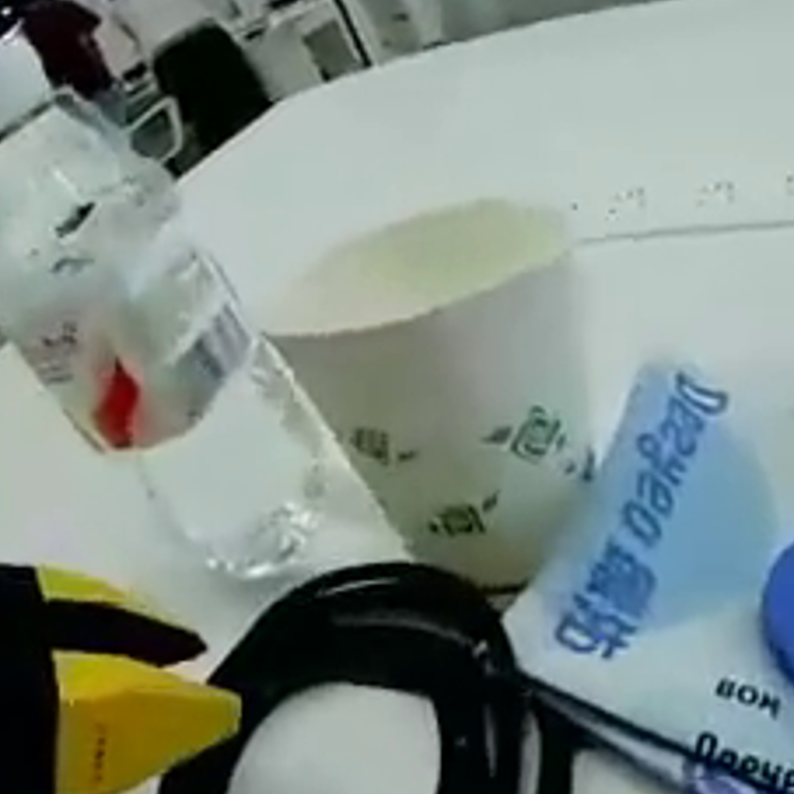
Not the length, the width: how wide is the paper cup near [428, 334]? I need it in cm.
Something like 7 cm.
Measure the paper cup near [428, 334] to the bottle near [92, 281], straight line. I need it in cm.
Roughly 10 cm in a straight line.
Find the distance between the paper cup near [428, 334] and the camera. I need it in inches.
6 in.
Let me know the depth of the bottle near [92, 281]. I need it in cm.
Its depth is about 18 cm.
